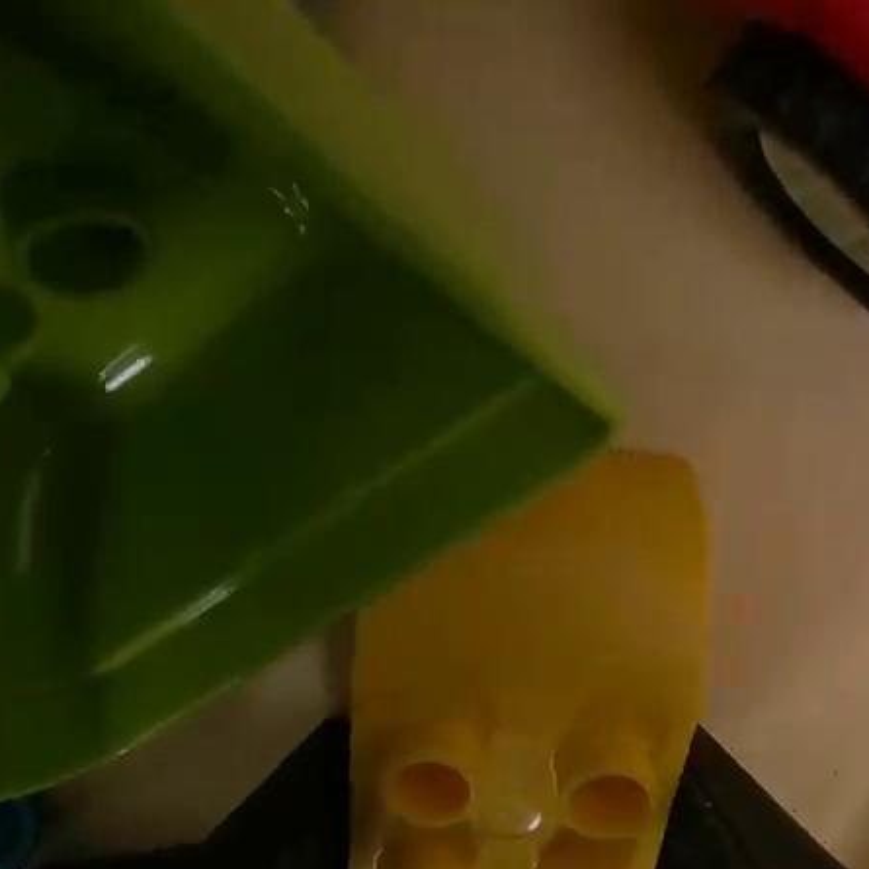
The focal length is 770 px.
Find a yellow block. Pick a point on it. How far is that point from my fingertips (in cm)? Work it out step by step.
Where the fingertips would meet: pixel (501, 752), depth: about 9.5 cm
Yellow block: pixel (530, 643), depth: about 6.8 cm
Ahead = object depth - fingertip depth = 6.8 - 9.5 = -2.7 cm
Right of the fingertips: about 0.2 cm
Down from the fingertips: about -2.0 cm
Total distance = sqrt(ahead^2 + right^2 + down^2) = sqrt((-2.7)^2 + 0.2^2 + (-2.0)^2) = 3.4 cm
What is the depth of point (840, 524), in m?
0.086
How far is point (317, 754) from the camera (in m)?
0.079
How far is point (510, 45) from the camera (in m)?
0.066
